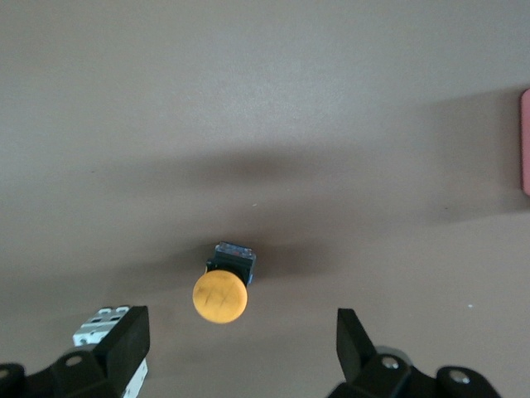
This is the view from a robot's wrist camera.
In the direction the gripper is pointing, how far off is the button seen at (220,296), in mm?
Approximately 59 mm
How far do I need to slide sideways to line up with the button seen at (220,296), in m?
0.021 m left
